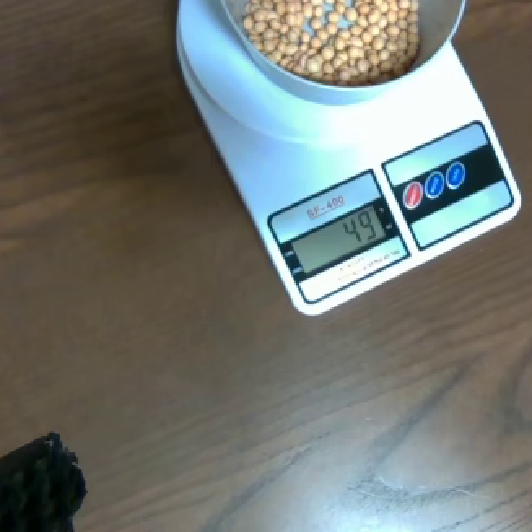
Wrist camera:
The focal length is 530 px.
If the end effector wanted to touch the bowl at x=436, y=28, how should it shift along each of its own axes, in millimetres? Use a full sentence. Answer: The end effector reaches the bowl at x=436, y=28 with its fingertips after moving 57 millimeters to the right, 74 millimeters up and 225 millimeters forward.
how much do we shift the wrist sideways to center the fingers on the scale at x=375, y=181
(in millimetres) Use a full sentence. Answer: The horizontal offset in the image from the tool tip to the scale at x=375, y=181 is 29 millimeters to the right.
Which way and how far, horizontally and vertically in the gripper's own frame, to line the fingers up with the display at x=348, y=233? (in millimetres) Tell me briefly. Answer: Move 14 millimeters to the right and 33 millimeters down.
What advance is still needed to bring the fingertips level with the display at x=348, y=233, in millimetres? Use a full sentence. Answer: The forward distance from the fingertips along the gripper's axis to the display at x=348, y=233 is 215 millimeters.
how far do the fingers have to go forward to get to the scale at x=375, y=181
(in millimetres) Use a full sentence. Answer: For the fingertips to be even with the scale at x=375, y=181, the arm must advance 230 millimeters.
